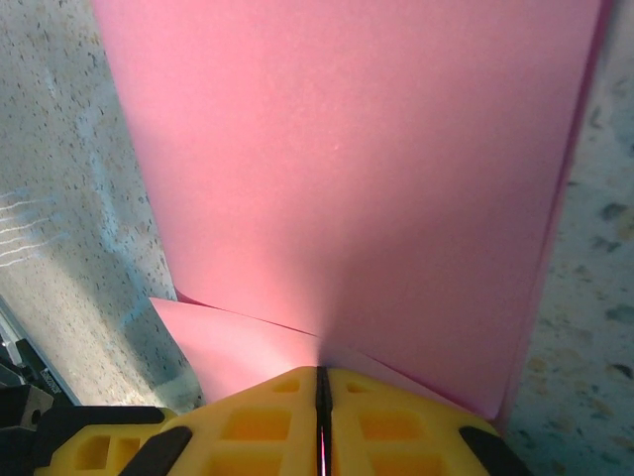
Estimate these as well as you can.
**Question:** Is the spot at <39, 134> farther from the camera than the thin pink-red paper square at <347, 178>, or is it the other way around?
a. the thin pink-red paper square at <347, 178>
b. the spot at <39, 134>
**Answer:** b. the spot at <39, 134>

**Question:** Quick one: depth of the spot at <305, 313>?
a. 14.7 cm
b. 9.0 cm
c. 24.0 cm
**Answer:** b. 9.0 cm

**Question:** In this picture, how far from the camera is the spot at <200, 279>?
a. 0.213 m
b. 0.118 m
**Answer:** b. 0.118 m

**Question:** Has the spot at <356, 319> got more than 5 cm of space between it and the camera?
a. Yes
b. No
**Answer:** a. Yes

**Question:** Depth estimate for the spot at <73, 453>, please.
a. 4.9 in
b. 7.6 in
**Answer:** a. 4.9 in

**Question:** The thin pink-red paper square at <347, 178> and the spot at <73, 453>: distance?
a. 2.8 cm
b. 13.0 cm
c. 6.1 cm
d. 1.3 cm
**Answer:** b. 13.0 cm

